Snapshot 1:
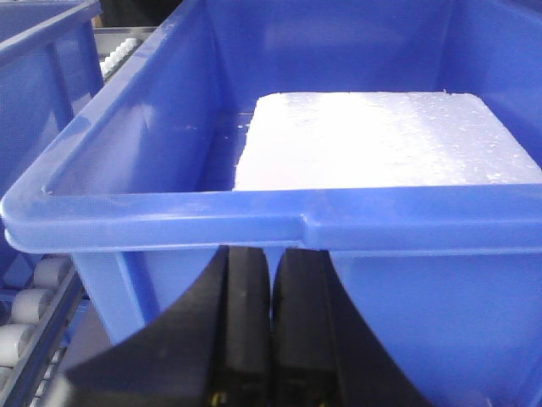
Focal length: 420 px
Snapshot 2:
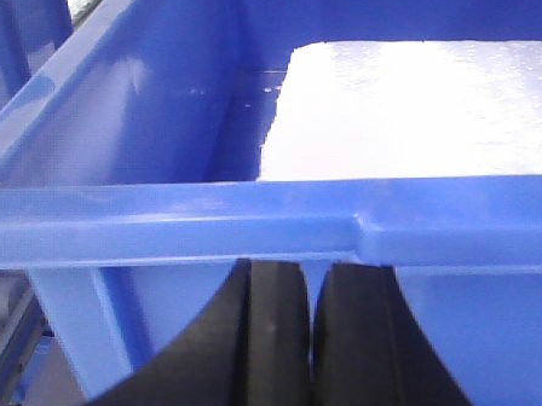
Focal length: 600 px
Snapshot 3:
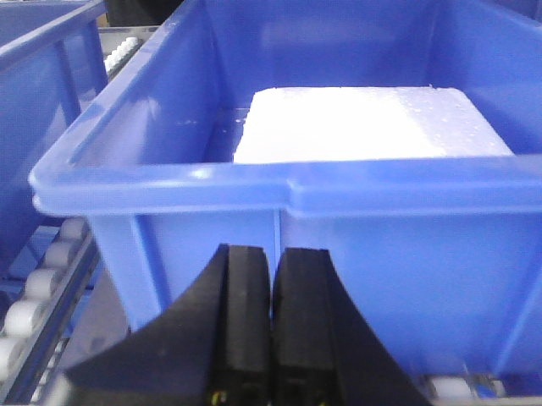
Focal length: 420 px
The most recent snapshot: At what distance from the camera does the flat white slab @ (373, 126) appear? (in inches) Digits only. 16.2
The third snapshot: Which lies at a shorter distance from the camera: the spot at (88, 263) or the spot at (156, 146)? spot at (156, 146)
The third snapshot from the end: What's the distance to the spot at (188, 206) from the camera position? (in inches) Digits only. 5.7
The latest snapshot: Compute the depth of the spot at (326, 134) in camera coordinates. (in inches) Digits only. 15.8
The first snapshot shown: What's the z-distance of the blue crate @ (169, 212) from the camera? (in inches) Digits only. 5.7
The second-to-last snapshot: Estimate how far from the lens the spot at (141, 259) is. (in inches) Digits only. 5.9
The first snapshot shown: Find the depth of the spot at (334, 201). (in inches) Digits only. 5.6
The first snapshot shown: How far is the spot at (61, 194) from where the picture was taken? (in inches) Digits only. 6.7
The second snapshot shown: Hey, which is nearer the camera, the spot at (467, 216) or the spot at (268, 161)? spot at (467, 216)
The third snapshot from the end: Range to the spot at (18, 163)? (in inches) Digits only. 14.9
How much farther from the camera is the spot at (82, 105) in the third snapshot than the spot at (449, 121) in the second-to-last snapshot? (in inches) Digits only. 6.0
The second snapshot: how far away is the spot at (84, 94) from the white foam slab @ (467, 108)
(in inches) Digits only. 9.6
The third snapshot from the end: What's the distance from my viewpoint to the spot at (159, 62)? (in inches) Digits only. 12.4
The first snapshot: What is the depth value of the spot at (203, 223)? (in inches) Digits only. 5.5
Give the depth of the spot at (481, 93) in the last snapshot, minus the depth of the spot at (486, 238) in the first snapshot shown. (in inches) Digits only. 12.3
